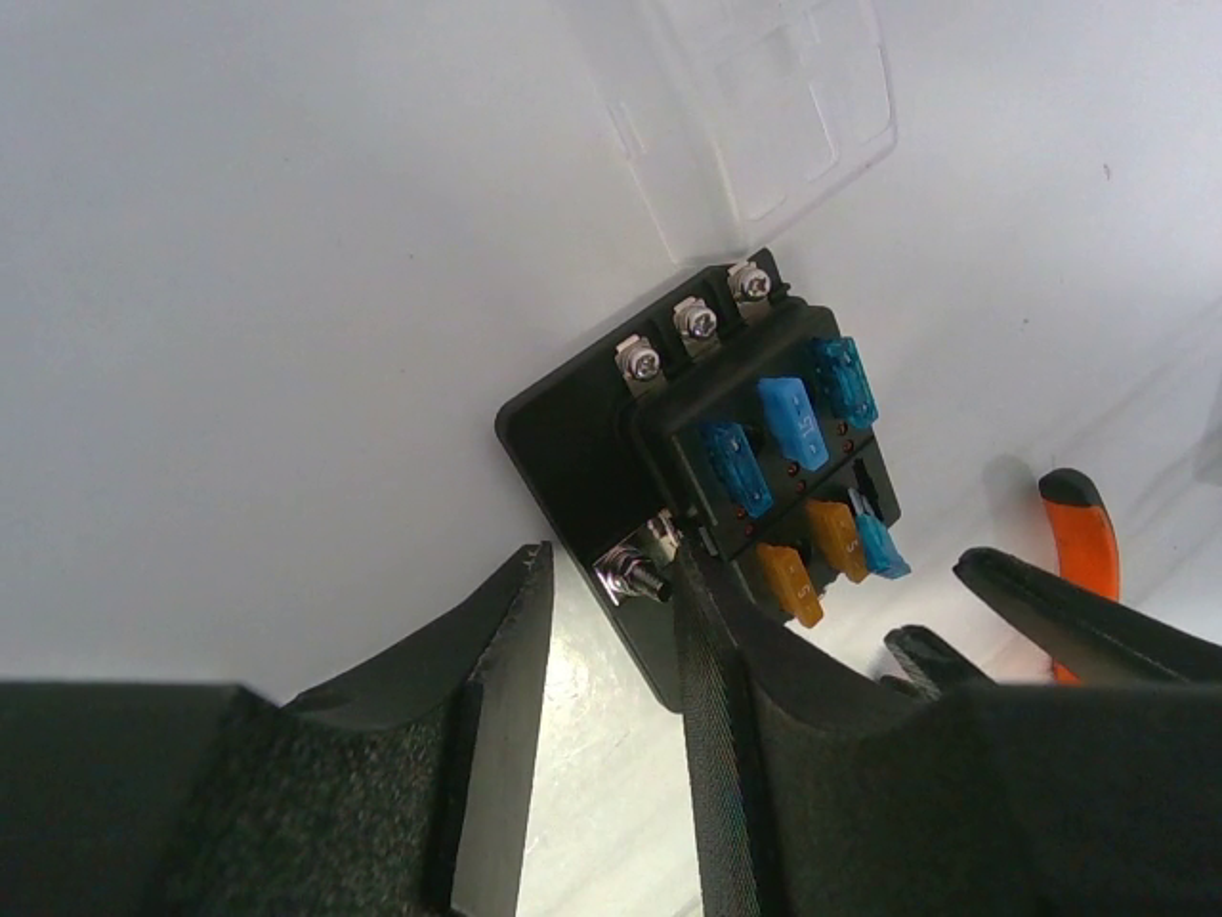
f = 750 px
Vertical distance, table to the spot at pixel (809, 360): 2.1 cm
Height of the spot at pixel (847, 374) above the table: 2.7 cm
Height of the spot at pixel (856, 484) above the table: 2.0 cm
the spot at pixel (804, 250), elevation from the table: 0.0 cm
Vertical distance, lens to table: 13.5 cm
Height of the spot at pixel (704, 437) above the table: 2.1 cm
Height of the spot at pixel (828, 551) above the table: 2.4 cm
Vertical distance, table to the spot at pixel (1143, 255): 0.0 cm
